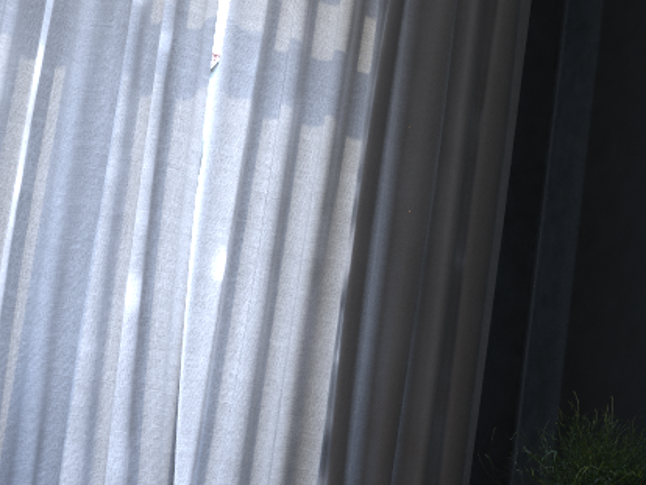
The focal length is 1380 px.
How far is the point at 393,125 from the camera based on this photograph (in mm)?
3911

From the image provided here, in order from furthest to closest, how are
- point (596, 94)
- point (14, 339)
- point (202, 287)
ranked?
point (596, 94) → point (202, 287) → point (14, 339)

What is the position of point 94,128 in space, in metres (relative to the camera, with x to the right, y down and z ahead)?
(-0.58, -0.29, 3.47)

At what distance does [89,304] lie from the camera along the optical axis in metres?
3.46

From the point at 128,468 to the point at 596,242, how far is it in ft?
4.98

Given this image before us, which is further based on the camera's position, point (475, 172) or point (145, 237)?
point (475, 172)

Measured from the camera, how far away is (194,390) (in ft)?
11.8

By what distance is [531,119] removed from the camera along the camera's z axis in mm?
4327

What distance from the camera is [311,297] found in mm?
3753

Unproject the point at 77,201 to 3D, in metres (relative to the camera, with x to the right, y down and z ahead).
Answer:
(-0.62, -0.10, 3.44)

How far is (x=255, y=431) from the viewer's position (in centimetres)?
362

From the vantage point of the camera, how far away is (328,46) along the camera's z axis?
149 inches

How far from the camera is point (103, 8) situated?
3529 millimetres

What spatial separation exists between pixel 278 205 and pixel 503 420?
102 cm

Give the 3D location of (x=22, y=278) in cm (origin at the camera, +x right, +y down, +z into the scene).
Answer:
(-74, 9, 336)

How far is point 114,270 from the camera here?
136 inches

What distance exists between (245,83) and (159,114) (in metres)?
0.27

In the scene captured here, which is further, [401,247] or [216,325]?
[401,247]

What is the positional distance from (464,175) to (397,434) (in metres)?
0.75

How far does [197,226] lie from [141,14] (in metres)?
0.58

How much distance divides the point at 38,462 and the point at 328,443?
2.65 ft

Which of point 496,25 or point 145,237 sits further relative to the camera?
point 496,25

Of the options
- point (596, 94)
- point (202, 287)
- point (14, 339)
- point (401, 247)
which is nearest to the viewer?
point (14, 339)
